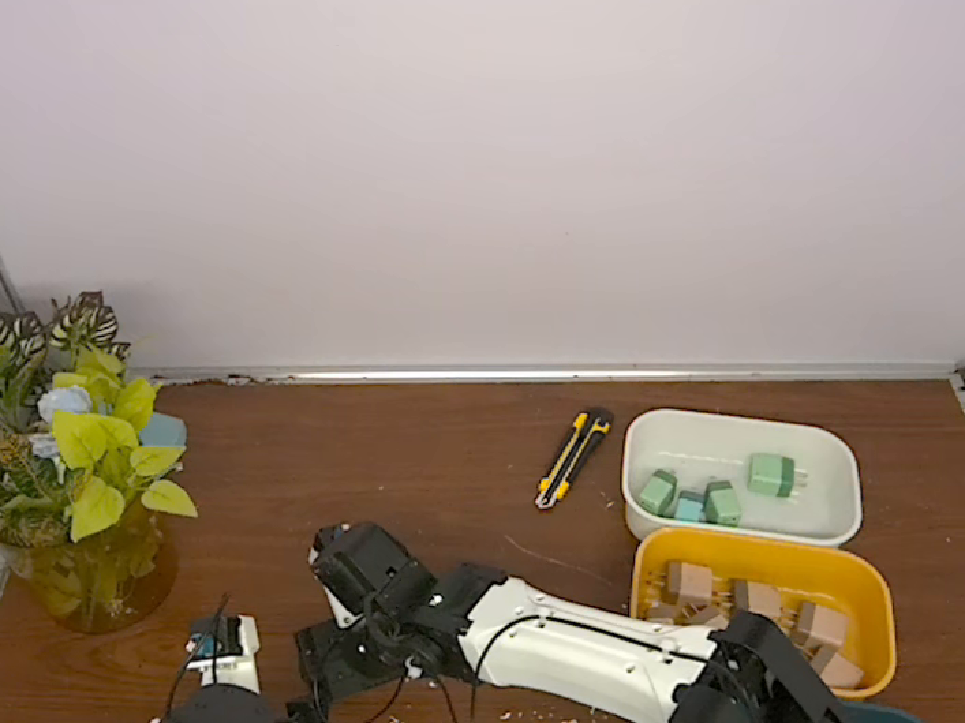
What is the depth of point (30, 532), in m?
0.84
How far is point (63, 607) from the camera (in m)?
1.01
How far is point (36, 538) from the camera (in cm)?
84.0
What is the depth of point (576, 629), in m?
0.64
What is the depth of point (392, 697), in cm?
74.4
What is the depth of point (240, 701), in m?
0.63
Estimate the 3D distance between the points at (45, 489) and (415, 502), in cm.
38.2
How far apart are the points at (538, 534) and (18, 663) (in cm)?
55.2
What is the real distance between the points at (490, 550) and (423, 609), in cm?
36.2
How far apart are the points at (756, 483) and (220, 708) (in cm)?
69.8
